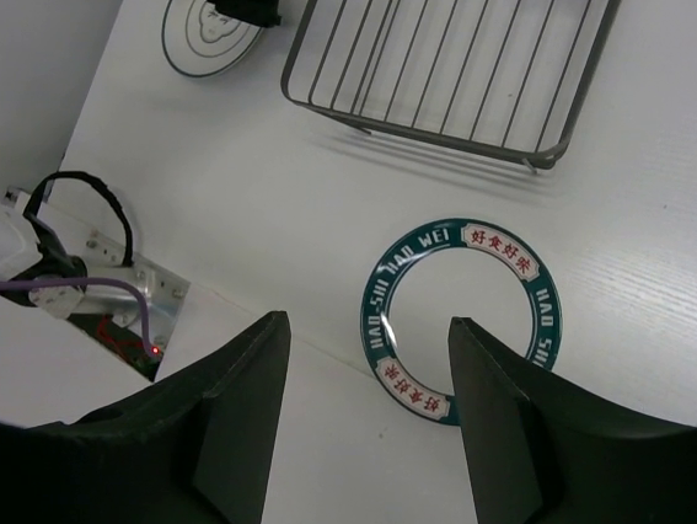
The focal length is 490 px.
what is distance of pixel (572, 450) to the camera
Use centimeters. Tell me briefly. The z-distance from the camera to pixel (572, 450) is 5.8 cm.
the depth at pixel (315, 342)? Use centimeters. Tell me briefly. The estimated depth of pixel (315, 342) from the camera is 49.8 cm.
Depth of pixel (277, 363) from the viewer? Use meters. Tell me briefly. The z-distance from the camera to pixel (277, 363) is 0.136 m.
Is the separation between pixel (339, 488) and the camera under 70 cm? Yes.
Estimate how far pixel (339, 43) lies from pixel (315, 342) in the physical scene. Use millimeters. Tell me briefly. Going straight from pixel (315, 342) to pixel (339, 43) covers 327 mm.
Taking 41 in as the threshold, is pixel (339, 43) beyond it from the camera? No.
